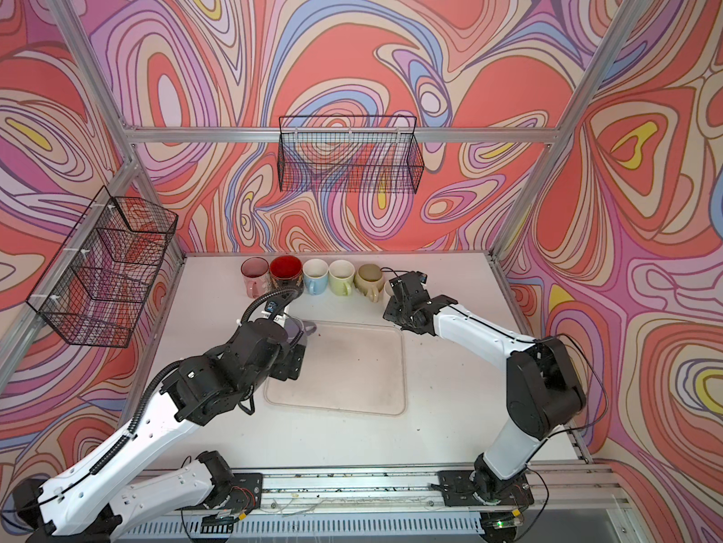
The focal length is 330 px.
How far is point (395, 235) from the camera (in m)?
1.220
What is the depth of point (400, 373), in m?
0.932
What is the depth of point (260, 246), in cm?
124.1
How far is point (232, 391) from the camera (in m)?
0.463
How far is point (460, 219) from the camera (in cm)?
116.7
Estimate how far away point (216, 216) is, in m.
1.147
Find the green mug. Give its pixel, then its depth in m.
(340, 272), 1.070 m
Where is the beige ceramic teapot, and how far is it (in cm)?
(370, 281), 103.2 cm
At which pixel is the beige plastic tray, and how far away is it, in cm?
(359, 368), 95.3 cm
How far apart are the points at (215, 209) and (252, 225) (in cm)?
13.4
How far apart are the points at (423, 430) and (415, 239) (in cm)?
67.4
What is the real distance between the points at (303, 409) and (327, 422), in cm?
7.0
